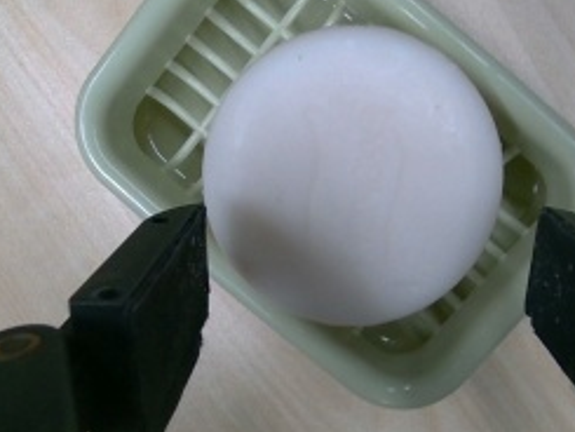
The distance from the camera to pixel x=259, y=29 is 14.6 centimeters.
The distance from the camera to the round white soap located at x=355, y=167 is 10.3 centimeters.
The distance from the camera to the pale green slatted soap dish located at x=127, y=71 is 13.2 centimeters.
